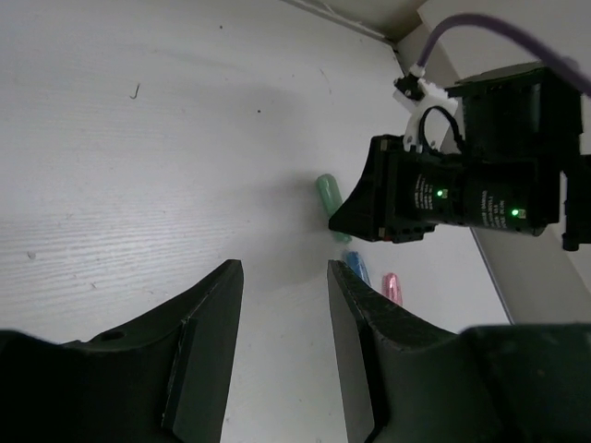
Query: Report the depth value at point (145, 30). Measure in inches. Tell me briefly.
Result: Seen from the camera, point (145, 30) lies at a depth of 13.8 inches.
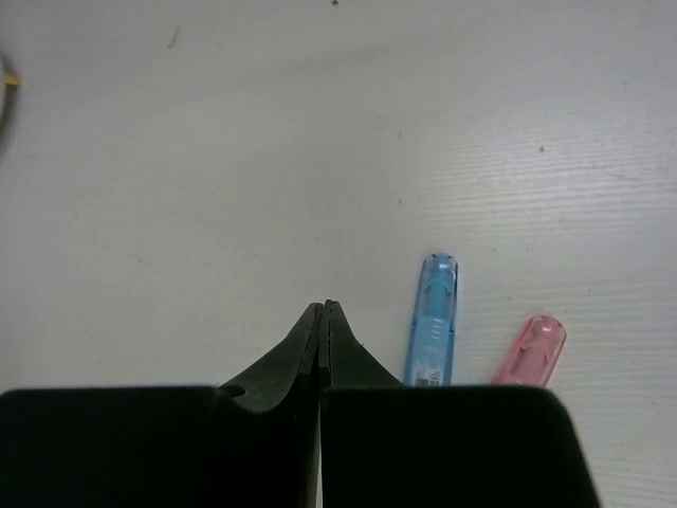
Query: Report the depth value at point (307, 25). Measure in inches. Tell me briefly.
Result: Seen from the camera, point (307, 25) lies at a depth of 11.6 inches.
